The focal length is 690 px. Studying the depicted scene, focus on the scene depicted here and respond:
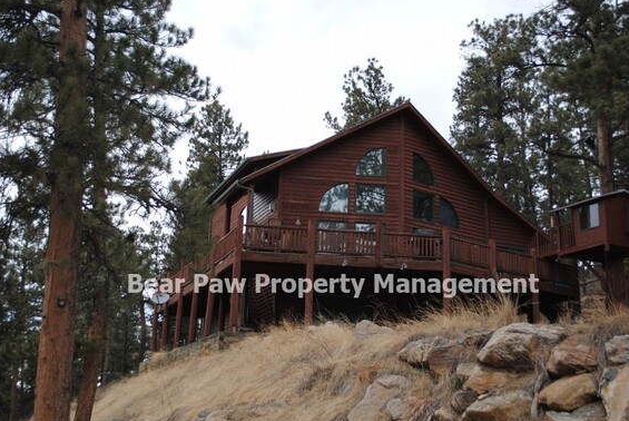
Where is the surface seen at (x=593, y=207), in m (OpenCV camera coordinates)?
(8.38, -0.08, 20.38)

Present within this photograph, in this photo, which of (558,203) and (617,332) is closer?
(617,332)

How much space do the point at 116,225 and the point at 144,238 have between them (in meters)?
1.14

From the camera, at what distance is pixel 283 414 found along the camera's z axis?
31.6ft

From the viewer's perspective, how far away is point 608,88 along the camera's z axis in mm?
13748

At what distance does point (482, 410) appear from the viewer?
719cm

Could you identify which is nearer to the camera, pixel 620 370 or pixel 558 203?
pixel 620 370

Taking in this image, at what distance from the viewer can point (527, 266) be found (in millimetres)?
20424

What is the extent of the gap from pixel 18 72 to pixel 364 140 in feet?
44.3

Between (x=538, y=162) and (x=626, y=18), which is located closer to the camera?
(x=626, y=18)

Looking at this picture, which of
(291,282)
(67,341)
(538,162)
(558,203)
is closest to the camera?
(67,341)

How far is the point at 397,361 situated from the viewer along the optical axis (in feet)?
31.7

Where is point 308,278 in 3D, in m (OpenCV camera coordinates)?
(-0.14, 1.73, 17.33)

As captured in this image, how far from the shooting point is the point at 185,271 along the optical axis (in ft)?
77.5

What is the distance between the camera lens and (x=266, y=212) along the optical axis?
22.0 metres

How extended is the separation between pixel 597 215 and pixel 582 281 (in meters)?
14.3

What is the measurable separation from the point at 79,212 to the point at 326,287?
10.1 m

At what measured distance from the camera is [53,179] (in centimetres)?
972

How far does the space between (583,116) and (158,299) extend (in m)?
19.8

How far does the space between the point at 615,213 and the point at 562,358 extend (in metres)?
14.4

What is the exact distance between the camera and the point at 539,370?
296 inches

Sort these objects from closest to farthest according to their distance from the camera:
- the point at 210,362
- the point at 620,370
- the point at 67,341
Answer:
the point at 620,370
the point at 67,341
the point at 210,362

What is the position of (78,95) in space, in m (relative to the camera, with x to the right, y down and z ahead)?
(-3.16, -1.54, 9.32)
